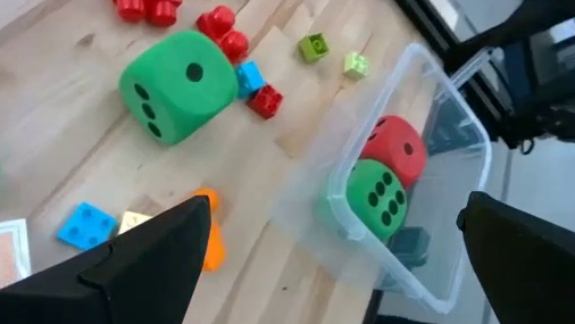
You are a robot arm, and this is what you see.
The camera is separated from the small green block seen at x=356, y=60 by 22 in.
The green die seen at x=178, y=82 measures 4 in across.
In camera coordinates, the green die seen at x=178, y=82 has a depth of 12 in.
